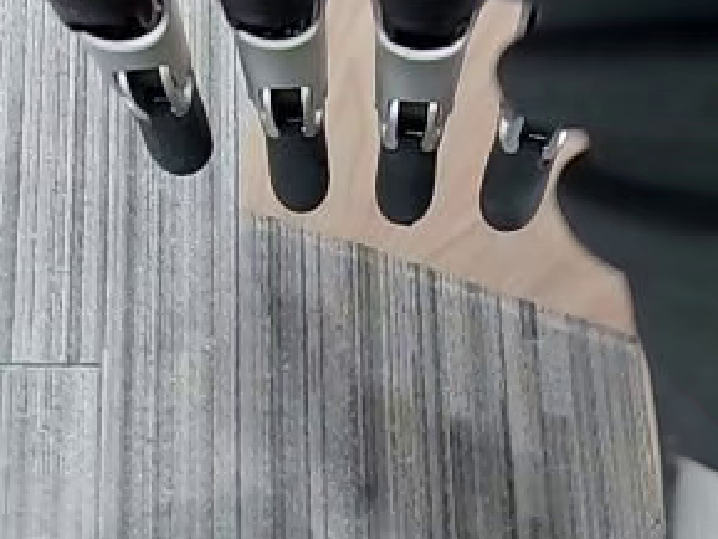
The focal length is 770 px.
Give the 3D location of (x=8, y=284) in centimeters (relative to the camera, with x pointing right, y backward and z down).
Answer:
(-29.2, -65.4, 1.4)

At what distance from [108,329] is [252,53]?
0.541 m

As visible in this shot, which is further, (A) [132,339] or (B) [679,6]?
(A) [132,339]

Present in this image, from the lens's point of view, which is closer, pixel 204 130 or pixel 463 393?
pixel 204 130

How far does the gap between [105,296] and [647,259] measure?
0.646 metres

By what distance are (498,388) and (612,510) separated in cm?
15.4

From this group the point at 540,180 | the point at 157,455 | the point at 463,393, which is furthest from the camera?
the point at 463,393

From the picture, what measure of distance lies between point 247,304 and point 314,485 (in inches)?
6.72

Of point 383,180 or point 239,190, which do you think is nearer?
point 383,180

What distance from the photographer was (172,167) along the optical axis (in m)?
0.186

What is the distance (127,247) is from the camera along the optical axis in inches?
27.00

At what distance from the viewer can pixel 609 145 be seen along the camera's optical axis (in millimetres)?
67

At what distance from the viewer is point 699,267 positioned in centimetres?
6.3

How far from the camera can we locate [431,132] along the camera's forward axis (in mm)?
166

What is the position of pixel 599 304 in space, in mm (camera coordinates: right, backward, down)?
(211, -690, 32)

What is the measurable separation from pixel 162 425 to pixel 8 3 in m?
0.409

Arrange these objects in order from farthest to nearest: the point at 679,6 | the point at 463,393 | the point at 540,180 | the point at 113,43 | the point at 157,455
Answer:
the point at 463,393 → the point at 157,455 → the point at 540,180 → the point at 113,43 → the point at 679,6

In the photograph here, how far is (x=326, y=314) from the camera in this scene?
70.3cm

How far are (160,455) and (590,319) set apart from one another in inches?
15.98

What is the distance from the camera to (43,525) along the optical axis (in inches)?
23.18

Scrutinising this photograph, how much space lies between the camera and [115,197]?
700mm

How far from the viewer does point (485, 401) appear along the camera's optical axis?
70.7 cm

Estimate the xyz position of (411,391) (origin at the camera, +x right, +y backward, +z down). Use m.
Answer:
(0.047, -0.694, 0.110)
